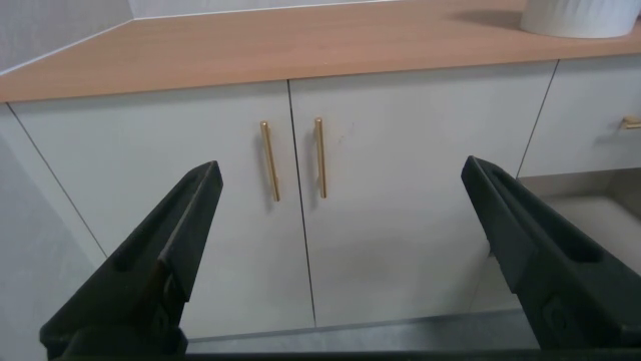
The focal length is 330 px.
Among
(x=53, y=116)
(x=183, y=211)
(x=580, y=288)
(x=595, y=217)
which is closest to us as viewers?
(x=580, y=288)

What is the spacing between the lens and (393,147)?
515mm

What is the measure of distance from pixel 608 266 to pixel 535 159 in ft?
1.864

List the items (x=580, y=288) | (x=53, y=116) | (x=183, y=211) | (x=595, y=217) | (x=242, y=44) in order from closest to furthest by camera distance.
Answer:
1. (x=580, y=288)
2. (x=183, y=211)
3. (x=53, y=116)
4. (x=242, y=44)
5. (x=595, y=217)

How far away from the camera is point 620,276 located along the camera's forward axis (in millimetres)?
71

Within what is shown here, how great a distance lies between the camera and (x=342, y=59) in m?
0.436

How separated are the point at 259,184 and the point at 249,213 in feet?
0.218

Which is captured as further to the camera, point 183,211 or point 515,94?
point 515,94

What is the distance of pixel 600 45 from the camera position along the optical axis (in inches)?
17.10

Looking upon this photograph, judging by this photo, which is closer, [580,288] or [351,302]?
[580,288]

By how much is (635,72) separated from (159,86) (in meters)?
0.670

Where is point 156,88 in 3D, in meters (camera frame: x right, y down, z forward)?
(-0.211, -0.121, 0.426)

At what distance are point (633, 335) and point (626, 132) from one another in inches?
26.12

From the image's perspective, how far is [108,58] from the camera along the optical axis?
516 mm

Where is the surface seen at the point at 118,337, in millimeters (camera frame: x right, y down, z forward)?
(-40, 31, 64)

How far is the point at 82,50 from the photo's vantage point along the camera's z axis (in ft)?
1.893

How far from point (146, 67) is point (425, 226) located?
0.535 meters

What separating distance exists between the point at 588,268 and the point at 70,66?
63.3cm

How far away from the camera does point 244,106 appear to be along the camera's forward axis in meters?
0.455

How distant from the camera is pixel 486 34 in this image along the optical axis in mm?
512

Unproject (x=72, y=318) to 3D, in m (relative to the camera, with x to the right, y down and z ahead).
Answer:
(-0.049, 0.027, 0.064)

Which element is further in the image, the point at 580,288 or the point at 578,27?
the point at 578,27

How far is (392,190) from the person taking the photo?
566 millimetres
